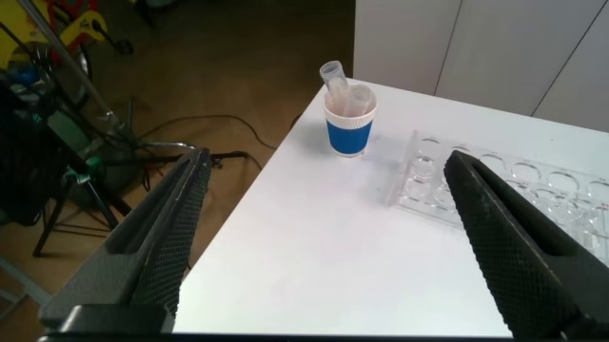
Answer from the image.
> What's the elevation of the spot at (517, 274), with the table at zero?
29.6 centimetres
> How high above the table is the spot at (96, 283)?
31.9 centimetres
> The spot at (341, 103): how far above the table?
9.2 centimetres
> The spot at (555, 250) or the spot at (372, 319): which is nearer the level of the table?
The spot at (372, 319)
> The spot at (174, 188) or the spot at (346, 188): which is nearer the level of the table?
The spot at (346, 188)
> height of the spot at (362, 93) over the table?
8.7 centimetres
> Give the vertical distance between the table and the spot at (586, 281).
30.6 centimetres
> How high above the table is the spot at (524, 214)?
29.9 centimetres
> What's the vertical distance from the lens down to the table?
38.0 centimetres
